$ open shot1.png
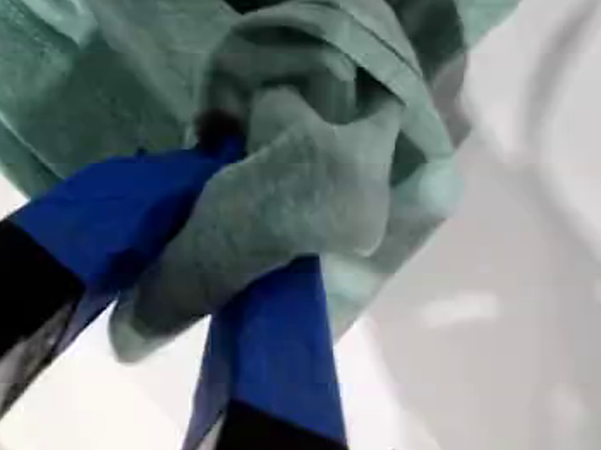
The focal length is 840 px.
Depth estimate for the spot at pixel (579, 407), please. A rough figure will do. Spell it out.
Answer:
twenty-two centimetres
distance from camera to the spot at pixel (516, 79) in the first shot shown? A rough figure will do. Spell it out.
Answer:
nineteen centimetres
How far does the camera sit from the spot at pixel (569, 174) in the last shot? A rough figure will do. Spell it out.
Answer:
nineteen centimetres
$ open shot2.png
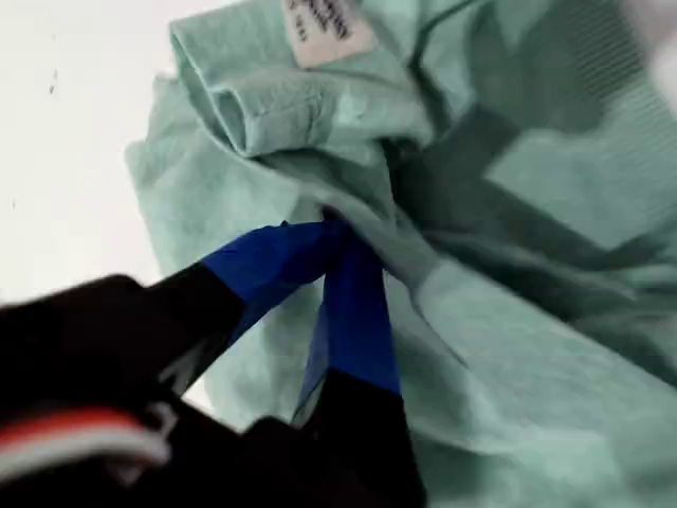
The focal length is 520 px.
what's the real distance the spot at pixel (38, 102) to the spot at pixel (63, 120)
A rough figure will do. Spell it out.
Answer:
two centimetres
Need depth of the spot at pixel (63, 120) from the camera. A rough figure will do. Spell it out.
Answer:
twenty-eight centimetres
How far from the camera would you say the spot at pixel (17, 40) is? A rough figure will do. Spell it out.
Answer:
thirty centimetres
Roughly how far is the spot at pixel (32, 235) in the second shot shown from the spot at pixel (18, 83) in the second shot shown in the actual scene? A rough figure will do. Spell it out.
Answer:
nine centimetres
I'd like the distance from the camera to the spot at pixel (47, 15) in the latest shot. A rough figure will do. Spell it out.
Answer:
twenty-eight centimetres
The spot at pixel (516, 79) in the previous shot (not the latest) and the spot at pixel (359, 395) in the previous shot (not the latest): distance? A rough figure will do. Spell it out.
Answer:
ten centimetres
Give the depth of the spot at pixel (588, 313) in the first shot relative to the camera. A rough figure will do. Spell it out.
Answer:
twenty-one centimetres
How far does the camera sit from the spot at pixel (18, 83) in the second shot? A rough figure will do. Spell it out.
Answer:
thirty centimetres
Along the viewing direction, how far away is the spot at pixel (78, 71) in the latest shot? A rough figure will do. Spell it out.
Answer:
twenty-seven centimetres
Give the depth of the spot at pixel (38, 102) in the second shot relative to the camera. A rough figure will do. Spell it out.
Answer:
twenty-nine centimetres
